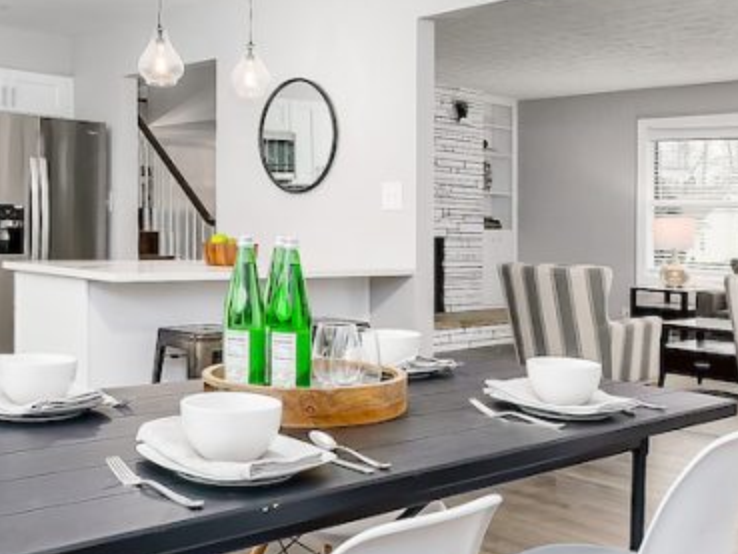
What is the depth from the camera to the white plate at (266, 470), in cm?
133.0
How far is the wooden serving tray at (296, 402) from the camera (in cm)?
166.7
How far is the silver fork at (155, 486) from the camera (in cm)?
131.1
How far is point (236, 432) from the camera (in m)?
1.31
